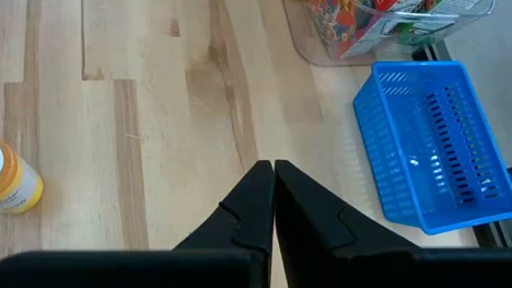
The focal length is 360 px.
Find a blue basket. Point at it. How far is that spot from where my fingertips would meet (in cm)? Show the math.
Where the fingertips would meet: pixel (281, 179), depth ≈ 10.9 cm
Blue basket: pixel (446, 192), depth ≈ 36.3 cm
Forward = object depth - fingertip depth = 36.3 - 10.9 = 25.4 cm
Right of the fingertips ≈ 19.5 cm
Down from the fingertips ≈ 5.7 cm
Straight-line distance = sqrt(forward^2 + right^2 + down^2) = sqrt(25.4^2 + 19.5^2 + 5.7^2) = 32.5 cm
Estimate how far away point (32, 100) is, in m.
0.28
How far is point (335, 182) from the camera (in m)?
0.34
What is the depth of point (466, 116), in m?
0.35
